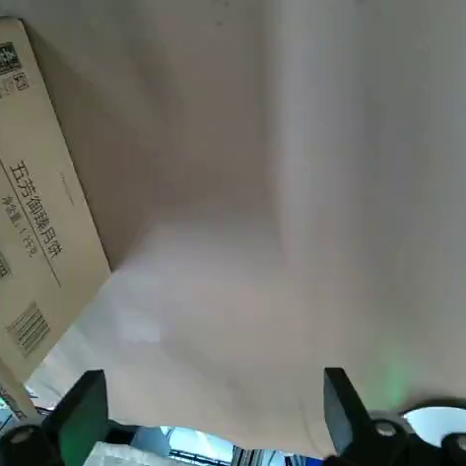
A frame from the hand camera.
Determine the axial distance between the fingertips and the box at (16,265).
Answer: 25 centimetres
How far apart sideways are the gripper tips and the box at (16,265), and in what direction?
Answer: Left: 23 centimetres
